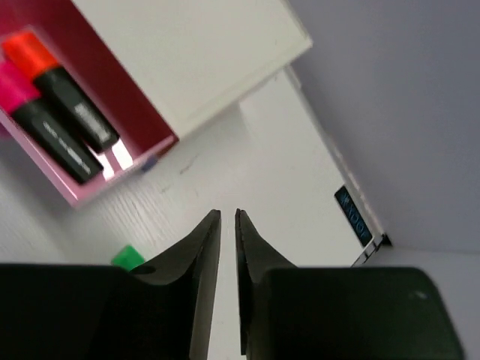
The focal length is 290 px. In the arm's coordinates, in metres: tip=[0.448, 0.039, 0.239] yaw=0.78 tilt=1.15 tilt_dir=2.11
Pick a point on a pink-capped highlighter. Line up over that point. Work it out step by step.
Pink-capped highlighter: at (20, 100)
Spot straight below the gripper: (145, 231)
Error right in the image ≈ -0.115 m
Error up in the image ≈ 0.088 m
Image right, in the arm's axes = (cos(yaw), sin(yaw)) = (cos(0.78), sin(0.78)) = (0.711, 0.703)
Image up, in the arm's axes = (-sin(yaw), cos(yaw)) = (-0.703, 0.711)
Move = error right × image right + error up × image up = -0.115 × (0.711, 0.703) + 0.088 × (-0.703, 0.711) = (-0.144, -0.018) m
Goal = tip + move = (0.448, 0.039) + (-0.144, -0.018) = (0.304, 0.021) m
Length of the move = √((-0.144)² + (-0.018)²) = 0.145 m
Lined up before the move (within 0.02 m)? 0.145 ≥ 0.02, so no
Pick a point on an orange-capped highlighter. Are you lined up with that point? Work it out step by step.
Orange-capped highlighter: at (24, 48)
Spot straight below the gripper: (145, 231)
Error right in the image ≈ -0.119 m
Error up in the image ≈ 0.132 m
Image right, in the arm's axes = (cos(yaw), sin(yaw)) = (cos(0.78), sin(0.78)) = (0.711, 0.703)
Image up, in the arm's axes = (-sin(yaw), cos(yaw)) = (-0.703, 0.711)
Move = error right × image right + error up × image up = -0.119 × (0.711, 0.703) + 0.132 × (-0.703, 0.711) = (-0.177, 0.010) m
Goal = tip + move = (0.448, 0.039) + (-0.177, 0.010) = (0.271, 0.049) m
Length of the move = √((-0.177)² + 0.010²) = 0.177 m
Lined up (within 0.02 m)? 0.177 ≥ 0.02, so no
